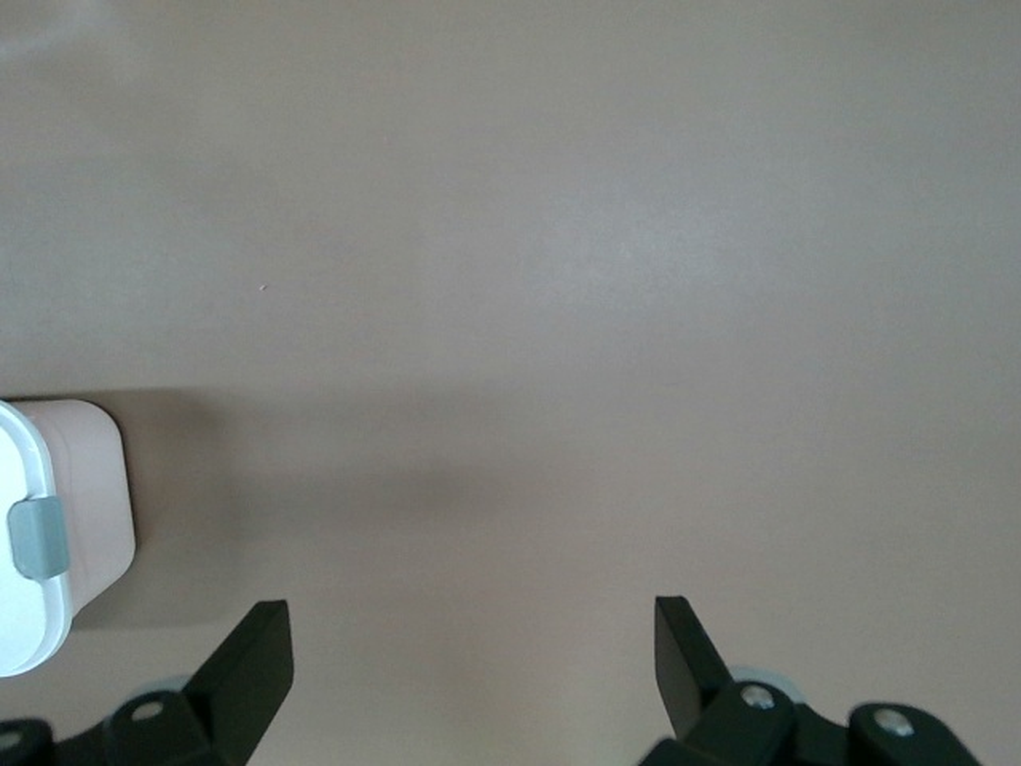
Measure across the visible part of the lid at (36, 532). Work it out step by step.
Real size ~ 19.4 cm
Edge pixels: (36, 431), (36, 666)
Apparent size = 666 - 431 = 235 px
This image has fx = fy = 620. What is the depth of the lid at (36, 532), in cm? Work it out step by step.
Depth = focal length * real size / apparent size = 620 * 19.4 / 235 = 51.2 cm
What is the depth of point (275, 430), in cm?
62.7
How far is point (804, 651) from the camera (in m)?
0.640
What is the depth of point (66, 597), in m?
0.507
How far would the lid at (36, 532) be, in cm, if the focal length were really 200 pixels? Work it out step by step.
Depth = focal length * real size / apparent size = 200 * 19.4 / 235 = 16.5 cm
